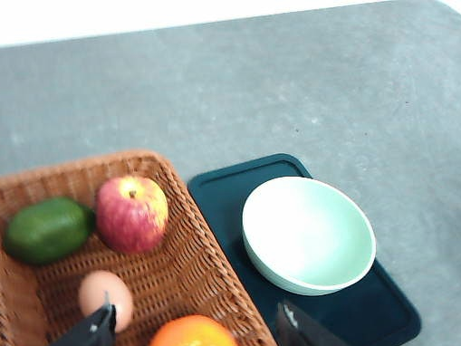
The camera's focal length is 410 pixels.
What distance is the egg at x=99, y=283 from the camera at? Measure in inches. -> ~14.3 inches
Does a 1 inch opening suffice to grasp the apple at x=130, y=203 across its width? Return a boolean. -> false
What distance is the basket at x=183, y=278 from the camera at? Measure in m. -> ~0.416 metres
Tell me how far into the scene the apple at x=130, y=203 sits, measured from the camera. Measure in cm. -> ~37.9 centimetres
